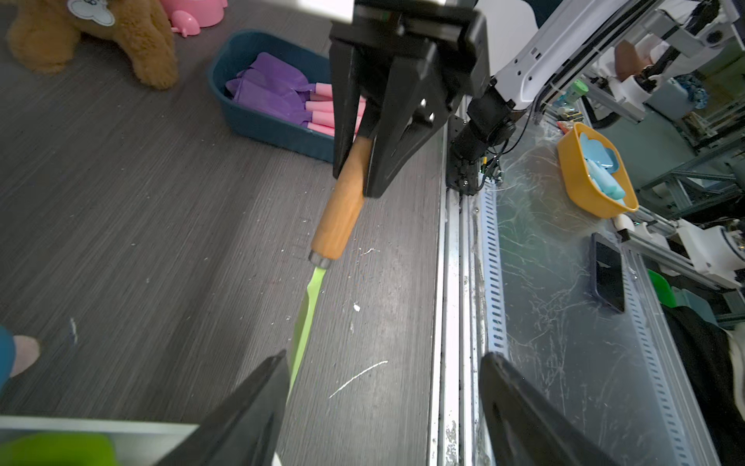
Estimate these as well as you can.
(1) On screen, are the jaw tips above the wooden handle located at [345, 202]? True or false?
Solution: false
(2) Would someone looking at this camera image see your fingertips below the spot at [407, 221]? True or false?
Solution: true
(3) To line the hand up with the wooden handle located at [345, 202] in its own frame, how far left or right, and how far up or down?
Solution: left: 2.1 cm, up: 2.5 cm
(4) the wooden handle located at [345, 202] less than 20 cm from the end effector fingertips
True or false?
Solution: true
